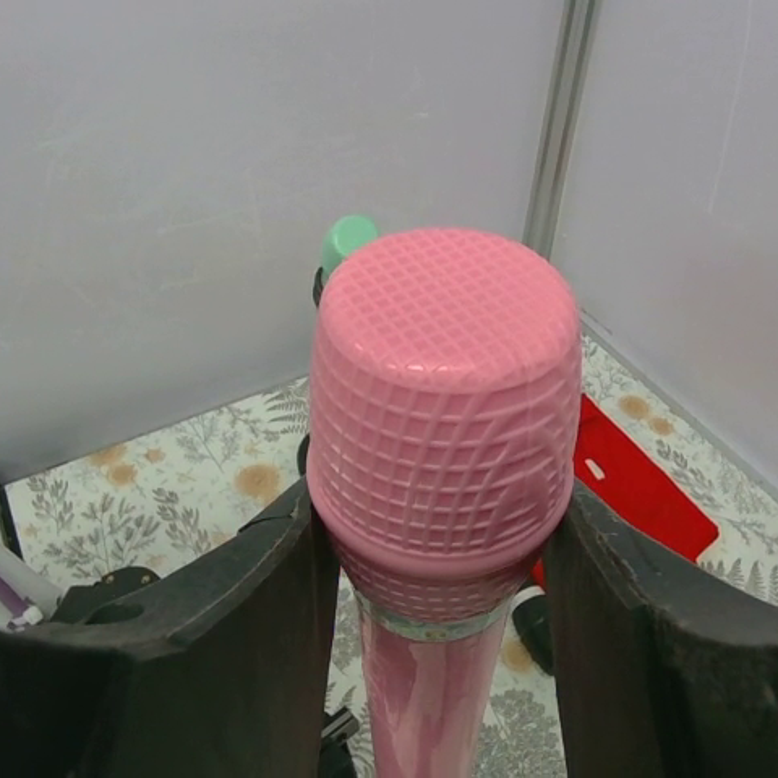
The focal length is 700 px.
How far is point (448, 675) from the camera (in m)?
0.141
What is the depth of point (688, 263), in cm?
79.2
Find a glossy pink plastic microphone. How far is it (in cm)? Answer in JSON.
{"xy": [446, 360], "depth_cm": 8.7}
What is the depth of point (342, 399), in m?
0.093
